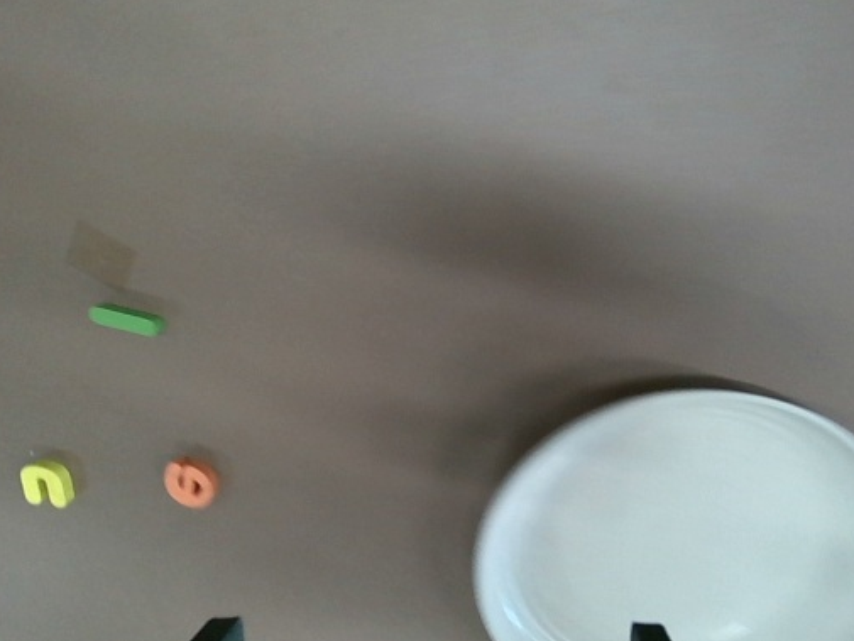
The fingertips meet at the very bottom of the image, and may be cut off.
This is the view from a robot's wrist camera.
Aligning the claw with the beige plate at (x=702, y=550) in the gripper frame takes 119 millimetres to the right and 34 millimetres down.
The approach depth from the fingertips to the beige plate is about 155 millimetres.
